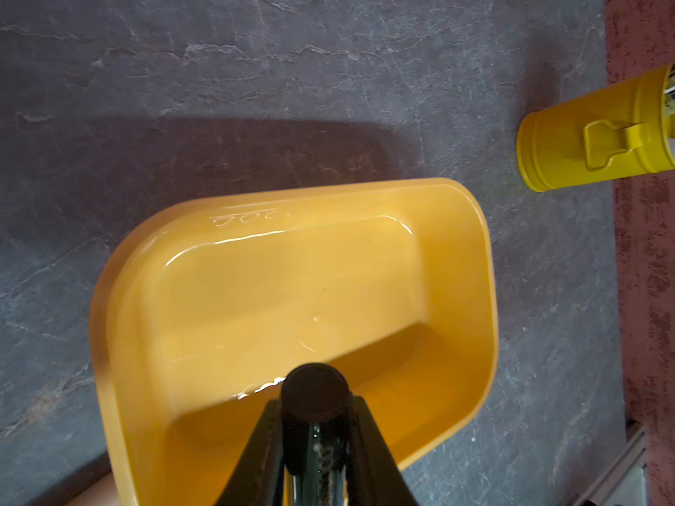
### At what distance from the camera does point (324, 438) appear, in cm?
7.4

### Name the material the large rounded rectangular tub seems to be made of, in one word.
Plastic

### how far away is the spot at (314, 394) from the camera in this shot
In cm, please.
7.9

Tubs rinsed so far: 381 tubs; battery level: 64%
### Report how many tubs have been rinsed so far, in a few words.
381 tubs

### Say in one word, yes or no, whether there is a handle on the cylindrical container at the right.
Yes

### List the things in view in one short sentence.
There is a yellow-orange tub, a yellow cylindrical container with a handle, a dark gripper, a grey stone-look surface and a reddish strip along the right side.

